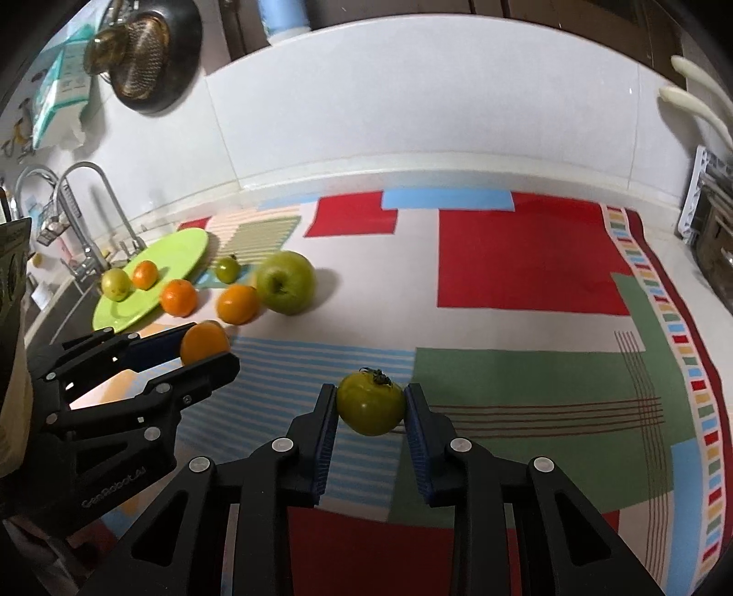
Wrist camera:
Operator: What gripper opening do I need for the green tomato?
(A) 1.6cm
(B) 2.9cm
Robot: B
Operator: I'd like the distance from the camera to the green tomato.
(A) 10.6cm
(B) 21.7cm
Robot: A
Operator: Depth to the colourful mat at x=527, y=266, please.
(A) 11.5cm
(B) 3.2cm
(C) 6.1cm
(D) 21.7cm
Robot: D
Operator: How far is the green tomato at x=370, y=402 located from the colourful mat?
(A) 9.2cm
(B) 39.9cm
(C) 82.9cm
(D) 19.2cm
Robot: D
